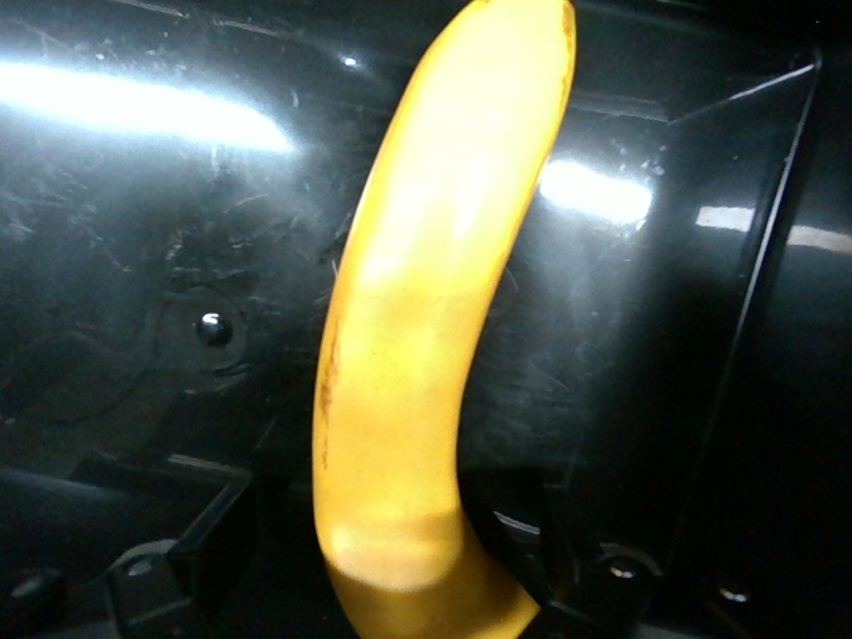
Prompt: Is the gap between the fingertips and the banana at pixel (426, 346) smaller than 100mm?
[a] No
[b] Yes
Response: b

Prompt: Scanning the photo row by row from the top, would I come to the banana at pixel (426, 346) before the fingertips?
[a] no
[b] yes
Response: b

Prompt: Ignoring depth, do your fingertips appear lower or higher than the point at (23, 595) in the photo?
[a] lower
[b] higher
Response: b

